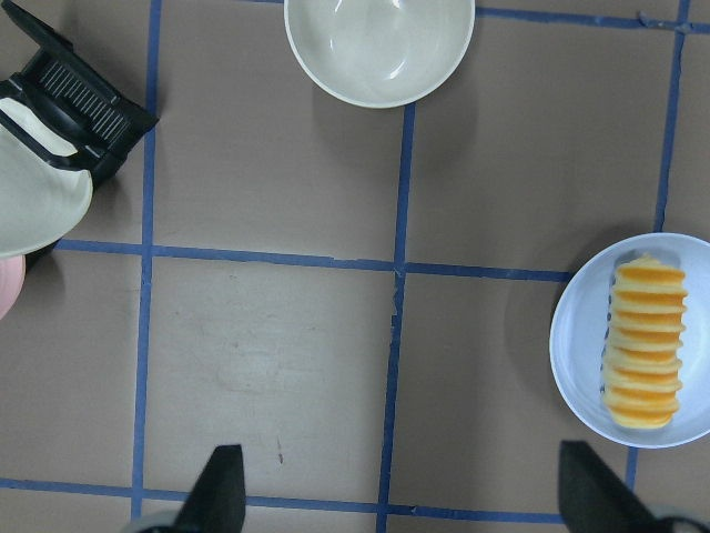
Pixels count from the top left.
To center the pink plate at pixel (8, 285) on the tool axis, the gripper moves 12.9 in to the left and 0.3 in up.
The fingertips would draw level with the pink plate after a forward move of 11.7 in.
